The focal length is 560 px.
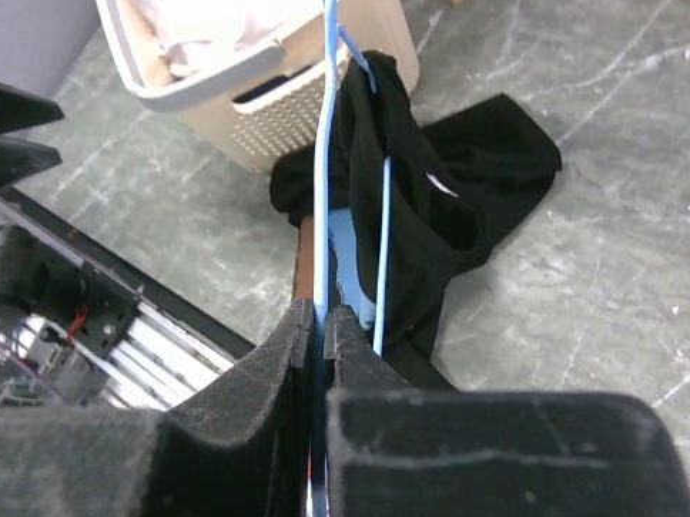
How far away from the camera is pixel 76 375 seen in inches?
26.12

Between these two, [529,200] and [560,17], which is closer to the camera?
[529,200]

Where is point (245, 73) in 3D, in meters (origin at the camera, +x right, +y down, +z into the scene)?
(-0.083, -0.155, 0.463)

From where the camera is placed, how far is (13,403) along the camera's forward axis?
68.7 centimetres

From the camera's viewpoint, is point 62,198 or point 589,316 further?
point 62,198

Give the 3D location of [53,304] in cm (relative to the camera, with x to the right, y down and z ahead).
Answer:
(-32.9, 5.1, 63.2)

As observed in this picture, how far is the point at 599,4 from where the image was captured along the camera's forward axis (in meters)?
0.57

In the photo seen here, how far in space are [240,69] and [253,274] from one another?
9.34 inches

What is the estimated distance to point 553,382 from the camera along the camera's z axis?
1.591 feet

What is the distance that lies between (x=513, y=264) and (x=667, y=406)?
0.17 metres

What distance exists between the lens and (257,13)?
0.53 metres

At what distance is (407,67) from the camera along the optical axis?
1.885ft

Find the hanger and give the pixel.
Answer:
(325, 120)

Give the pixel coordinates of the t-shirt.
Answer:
(465, 191)

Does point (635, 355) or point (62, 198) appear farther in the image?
point (62, 198)

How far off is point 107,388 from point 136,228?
0.19 meters

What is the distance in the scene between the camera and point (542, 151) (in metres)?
0.53

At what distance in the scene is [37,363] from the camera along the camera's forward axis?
2.262 feet

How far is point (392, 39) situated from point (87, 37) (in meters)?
0.58
